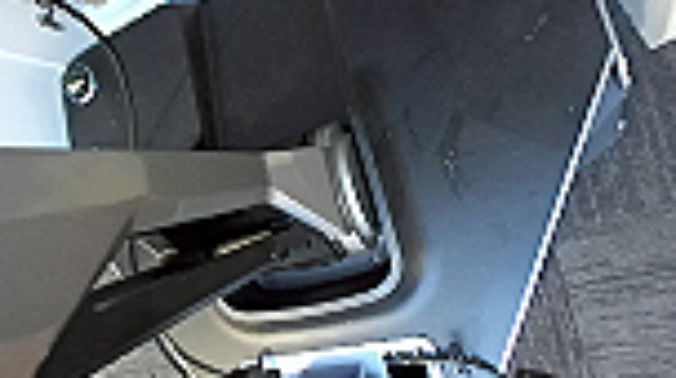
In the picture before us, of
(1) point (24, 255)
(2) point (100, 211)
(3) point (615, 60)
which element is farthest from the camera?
(3) point (615, 60)

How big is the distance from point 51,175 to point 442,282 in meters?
0.339

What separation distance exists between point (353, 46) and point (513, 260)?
0.266 meters

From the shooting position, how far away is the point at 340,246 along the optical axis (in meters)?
0.340

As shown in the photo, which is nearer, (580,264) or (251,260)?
(251,260)

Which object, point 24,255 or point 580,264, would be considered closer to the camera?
point 24,255

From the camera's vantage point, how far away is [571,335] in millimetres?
648

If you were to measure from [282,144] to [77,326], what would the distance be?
35.4 centimetres

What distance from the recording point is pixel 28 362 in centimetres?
10.2

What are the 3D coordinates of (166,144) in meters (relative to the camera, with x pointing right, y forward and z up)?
(-0.220, 0.489, 0.057)

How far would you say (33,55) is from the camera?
0.625 metres

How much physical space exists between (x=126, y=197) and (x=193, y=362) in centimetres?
40.3

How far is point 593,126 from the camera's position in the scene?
1.178 feet

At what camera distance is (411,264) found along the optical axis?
0.389 metres

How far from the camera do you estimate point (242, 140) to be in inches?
18.91

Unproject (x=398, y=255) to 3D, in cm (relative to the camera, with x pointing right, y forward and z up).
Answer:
(5.6, 36.7, -6.3)

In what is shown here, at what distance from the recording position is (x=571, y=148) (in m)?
0.353

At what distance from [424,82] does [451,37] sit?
4.8 cm

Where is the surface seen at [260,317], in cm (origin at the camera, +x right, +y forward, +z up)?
(-8.4, 41.1, -13.9)

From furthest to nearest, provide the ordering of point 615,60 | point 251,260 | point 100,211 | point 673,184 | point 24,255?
point 673,184 > point 615,60 > point 251,260 > point 100,211 > point 24,255

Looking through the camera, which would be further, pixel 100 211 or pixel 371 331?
pixel 371 331

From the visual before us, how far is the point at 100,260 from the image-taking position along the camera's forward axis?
12.3 cm

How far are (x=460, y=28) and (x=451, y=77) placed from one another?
1.87 inches
